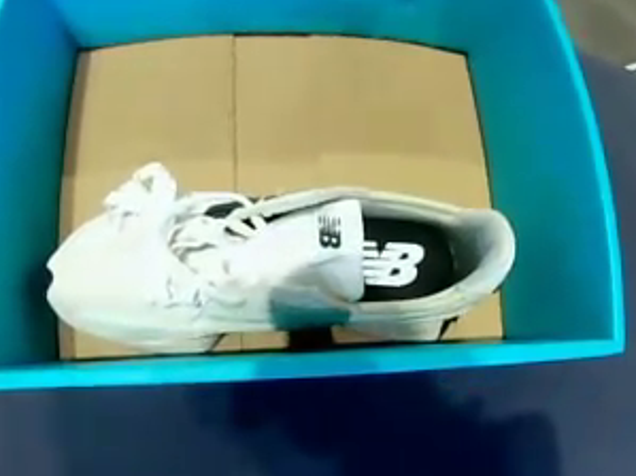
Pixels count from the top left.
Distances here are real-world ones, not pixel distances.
Q: Can you measure the spot at x=122, y=90 to the spot at x=386, y=258?
A: 0.260 metres
Q: Can you measure the spot at x=273, y=273 to the spot at x=562, y=321?
A: 0.191 metres
Q: Can you measure the spot at x=494, y=141 to the spot at x=558, y=154?
A: 0.090 metres
